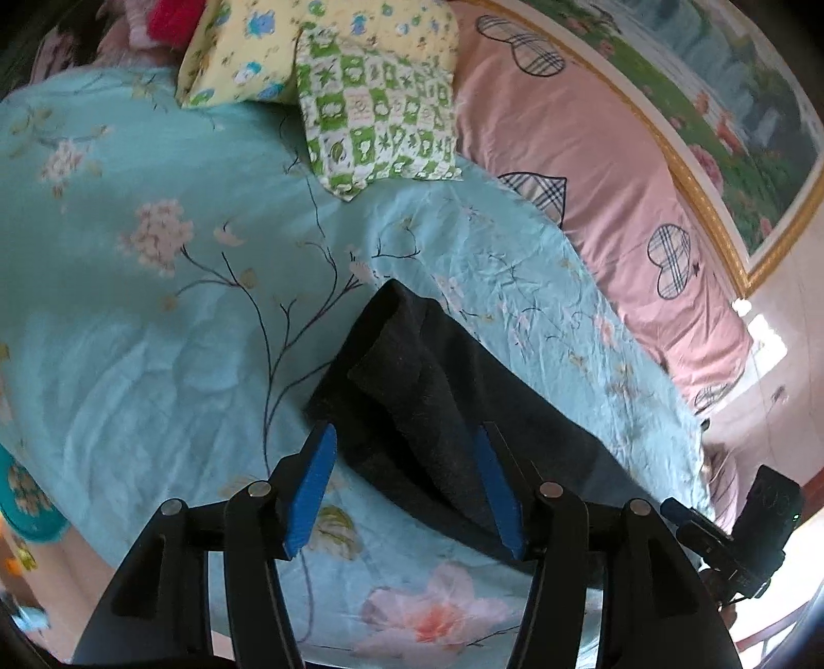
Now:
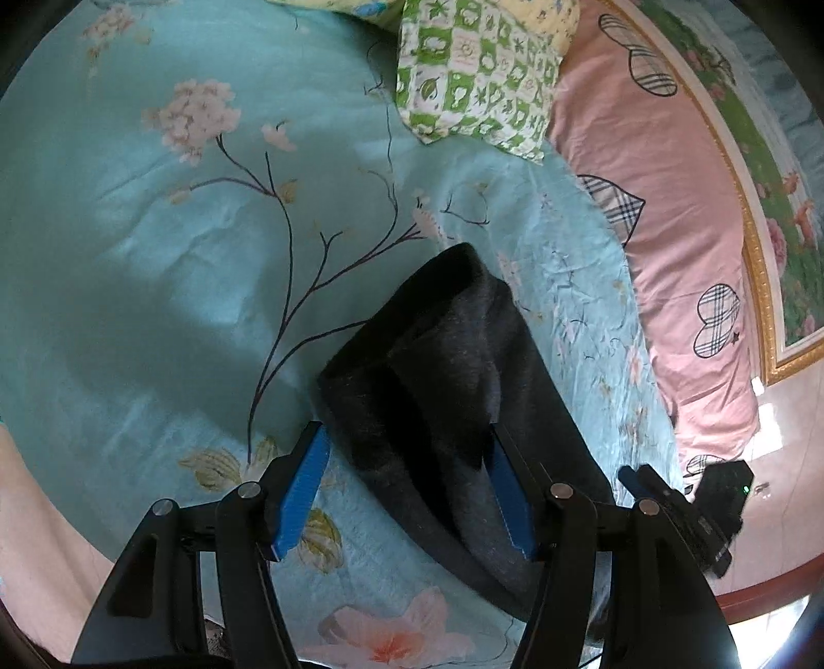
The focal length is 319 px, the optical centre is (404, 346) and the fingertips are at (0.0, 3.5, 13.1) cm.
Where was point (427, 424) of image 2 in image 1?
[390, 416]
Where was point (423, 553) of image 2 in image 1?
[432, 531]
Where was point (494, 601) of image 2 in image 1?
[517, 566]
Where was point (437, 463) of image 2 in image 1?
[409, 446]
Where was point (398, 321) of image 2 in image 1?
[355, 355]
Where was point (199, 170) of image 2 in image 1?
[177, 279]
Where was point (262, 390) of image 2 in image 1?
[268, 425]
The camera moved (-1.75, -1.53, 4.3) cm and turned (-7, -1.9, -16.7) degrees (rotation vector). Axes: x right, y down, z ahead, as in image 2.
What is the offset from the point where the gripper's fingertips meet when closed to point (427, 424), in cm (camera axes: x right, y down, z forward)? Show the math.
Match in image 1: (390, 416)
Lens distortion: small
Corrected for the turn = (390, 416) rotated by (7, 1.9, 16.7) degrees = (387, 371)
Disparity in y = 371 − 424 = -53 px
Pixels from centre = 371 − 346 = 25 px
Depth = (focal length × move down − pixels from centre × move ahead) ÷ disparity = (319 × (-1.53) − 25 × 4.3) ÷ (-53) = (-488.07 − 107.5) ÷ (-53) = -595.57 ÷ (-53) = 11.2 cm
Right of the camera = (x − centre x) × depth ÷ focal length = (427 − 404) × 11.2 ÷ 319 = 0.8 cm
Down from the camera = (y − centre y) × depth ÷ focal length = (424 − 346) × 11.2 ÷ 319 = 2.7 cm
Offset = (right, down, depth) − fingertips = (0.8, 2.7, 11.2) − (0.0, 3.5, 13.1) = (0.8, -0.8, -1.9) cm
If I closed now, would that point be between the fingertips? maybe
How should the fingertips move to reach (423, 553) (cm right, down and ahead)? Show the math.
Match in image 1: (432, 531)
Lens distortion: too large to triangulate
Depth ≈ 13.1 cm
Right of the camera ≈ 0.9 cm
Down from the camera ≈ 10.1 cm
Offset = (right, down, depth) − fingertips = (0.9, 10.1, 13.1) − (0.0, 3.5, 13.1) = (0.9, 6.6, 0.0) cm
If I closed now, would that point be between the fingertips? no
